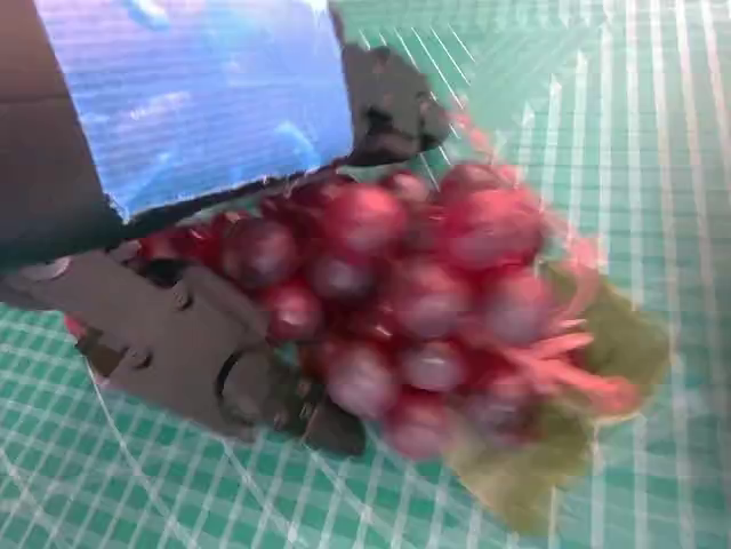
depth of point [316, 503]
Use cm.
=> 11.9 cm
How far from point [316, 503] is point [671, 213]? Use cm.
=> 13.8 cm
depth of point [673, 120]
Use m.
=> 0.160 m
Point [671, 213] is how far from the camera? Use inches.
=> 5.5 in
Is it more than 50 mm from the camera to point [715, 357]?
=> yes
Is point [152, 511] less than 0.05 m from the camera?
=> no
